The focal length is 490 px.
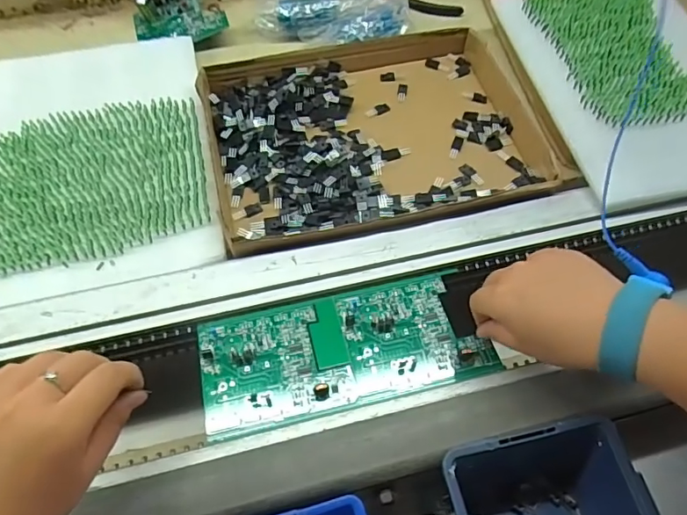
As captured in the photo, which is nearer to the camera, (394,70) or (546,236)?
(546,236)

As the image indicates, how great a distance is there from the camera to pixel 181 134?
498 mm

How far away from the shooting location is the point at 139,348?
388 millimetres

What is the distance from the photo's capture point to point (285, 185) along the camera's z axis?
467 millimetres

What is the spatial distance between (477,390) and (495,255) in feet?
0.43

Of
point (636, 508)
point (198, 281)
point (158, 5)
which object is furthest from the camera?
point (158, 5)

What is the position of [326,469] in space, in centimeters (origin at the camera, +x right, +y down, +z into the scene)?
(-1.1, 13.7, 31.8)

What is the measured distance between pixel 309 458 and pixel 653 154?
16.27 inches

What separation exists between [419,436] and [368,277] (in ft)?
0.44

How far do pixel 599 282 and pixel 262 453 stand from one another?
0.24m

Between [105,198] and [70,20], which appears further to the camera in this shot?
[70,20]

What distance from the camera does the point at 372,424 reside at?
0.33 metres

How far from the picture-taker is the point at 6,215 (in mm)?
444

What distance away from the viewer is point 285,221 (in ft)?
1.46

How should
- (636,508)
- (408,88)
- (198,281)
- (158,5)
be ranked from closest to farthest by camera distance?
(636,508)
(198,281)
(408,88)
(158,5)

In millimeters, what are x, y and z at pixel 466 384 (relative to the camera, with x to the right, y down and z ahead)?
(89, 91, 354)

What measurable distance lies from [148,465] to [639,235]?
17.91 inches

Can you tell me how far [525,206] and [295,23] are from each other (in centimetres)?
34.4

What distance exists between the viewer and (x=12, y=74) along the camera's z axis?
1.713 ft

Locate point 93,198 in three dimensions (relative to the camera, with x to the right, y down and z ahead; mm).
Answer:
(-233, -55, 460)

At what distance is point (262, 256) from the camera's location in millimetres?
417

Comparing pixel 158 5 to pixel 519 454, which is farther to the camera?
pixel 158 5

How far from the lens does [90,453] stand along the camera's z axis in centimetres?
26.4
